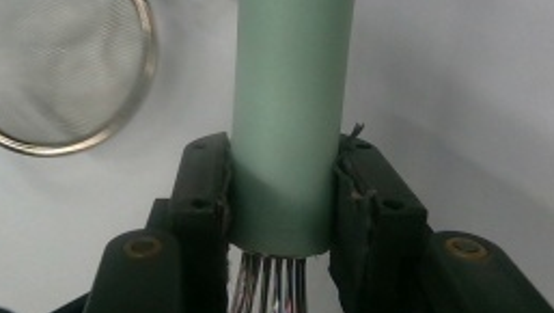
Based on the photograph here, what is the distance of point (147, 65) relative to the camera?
0.160 meters

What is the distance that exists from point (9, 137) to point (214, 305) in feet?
0.345

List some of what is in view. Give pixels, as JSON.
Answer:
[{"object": "wire balloon whisk", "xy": [298, 57]}]

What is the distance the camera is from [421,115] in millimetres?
152

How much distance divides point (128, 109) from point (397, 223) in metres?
0.105

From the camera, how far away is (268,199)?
9.1 centimetres

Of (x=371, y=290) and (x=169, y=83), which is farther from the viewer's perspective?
(x=169, y=83)

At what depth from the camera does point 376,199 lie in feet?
0.259

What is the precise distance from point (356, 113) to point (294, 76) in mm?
75

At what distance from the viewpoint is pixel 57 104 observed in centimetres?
17.1

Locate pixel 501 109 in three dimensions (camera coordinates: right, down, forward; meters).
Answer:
(0.068, -0.014, 0.149)

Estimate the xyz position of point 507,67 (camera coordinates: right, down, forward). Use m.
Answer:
(0.070, -0.027, 0.151)

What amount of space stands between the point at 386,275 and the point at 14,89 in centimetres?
16.2

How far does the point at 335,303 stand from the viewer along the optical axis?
0.147 meters

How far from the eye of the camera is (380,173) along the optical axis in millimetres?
88

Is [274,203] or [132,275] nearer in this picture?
[132,275]

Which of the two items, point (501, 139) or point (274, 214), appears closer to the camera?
point (274, 214)

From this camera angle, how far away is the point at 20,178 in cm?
16.9
